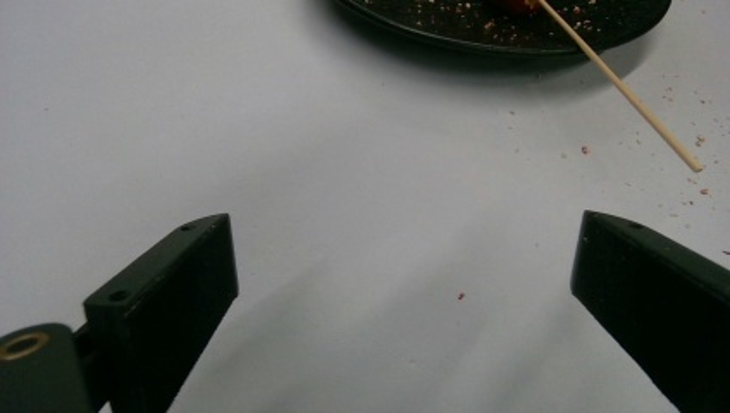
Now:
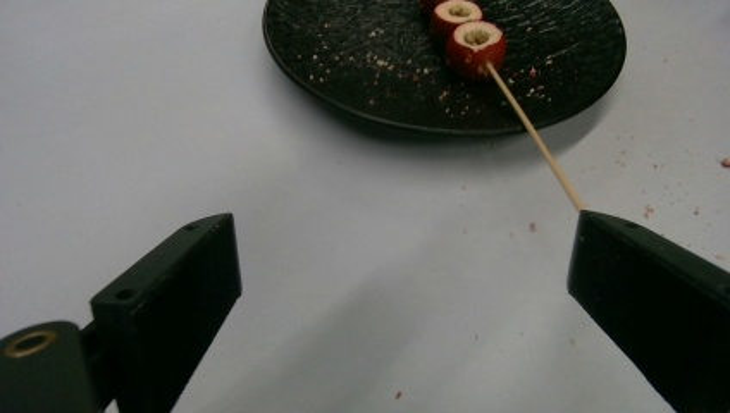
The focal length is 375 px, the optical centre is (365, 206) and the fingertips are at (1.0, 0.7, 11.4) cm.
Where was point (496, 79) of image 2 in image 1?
[547, 9]
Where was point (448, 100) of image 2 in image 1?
[494, 29]
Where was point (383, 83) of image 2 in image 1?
[426, 12]
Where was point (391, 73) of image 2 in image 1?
[433, 5]
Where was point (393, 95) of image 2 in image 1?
[438, 22]
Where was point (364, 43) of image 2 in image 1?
out of view
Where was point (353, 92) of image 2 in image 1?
[397, 15]
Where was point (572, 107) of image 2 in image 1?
[624, 35]
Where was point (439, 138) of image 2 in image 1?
[489, 60]
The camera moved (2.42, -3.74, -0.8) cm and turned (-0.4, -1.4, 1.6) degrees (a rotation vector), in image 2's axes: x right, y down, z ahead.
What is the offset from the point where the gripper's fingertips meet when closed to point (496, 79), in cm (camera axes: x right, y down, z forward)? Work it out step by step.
Match in image 1: (547, 9)
Lens distortion: small
With the camera's turn undone = (547, 9) rotated by (0.4, 1.4, -1.6) degrees = (553, -2)
Shift in y = -2 − 79 = -81 px
Pixels from centre = -2 − 206 = -208 px
Depth = (focal length × move down − pixels from centre × move ahead) ÷ shift = (375 × (-3.74) − (-208) × (-0.8)) ÷ (-81) = (-1402.5 − 166.4) ÷ (-81) = -1568.9 ÷ (-81) = 19.4 cm
Right of the camera = (x − centre x) × depth ÷ focal length = (496 − 365) × 19.4 ÷ 375 = 6.8 cm
Down from the camera = (y − centre y) × depth ÷ focal length = (79 − 206) × 19.4 ÷ 375 = -6.6 cm
From the fingertips = (right, down, depth) − fingertips = (6.8, -6.6, 19.4) − (1.0, 0.7, 11.4) = (5.8, -7.3, 8.0) cm
Between the fingers? no
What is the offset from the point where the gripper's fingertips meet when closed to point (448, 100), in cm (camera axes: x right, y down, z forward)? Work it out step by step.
Match in image 1: (494, 29)
Lens distortion: small
With the camera's turn undone = (494, 29) rotated by (0.4, 1.4, -1.6) degrees = (500, 21)
Shift in y = 21 − 100 = -79 px
Pixels from centre = 21 − 206 = -185 px
Depth = (focal length × move down − pixels from centre × move ahead) ÷ shift = (375 × (-3.74) − (-185) × (-0.8)) ÷ (-79) = (-1402.5 − 148) ÷ (-79) = -1550.5 ÷ (-79) = 19.6 cm
Right of the camera = (x − centre x) × depth ÷ focal length = (448 − 365) × 19.6 ÷ 375 = 4.3 cm
Down from the camera = (y − centre y) × depth ÷ focal length = (100 − 206) × 19.6 ÷ 375 = -5.5 cm
From the fingertips = (right, down, depth) − fingertips = (4.3, -5.5, 19.6) − (1.0, 0.7, 11.4) = (3.3, -6.2, 8.2) cm
Between the fingers? no
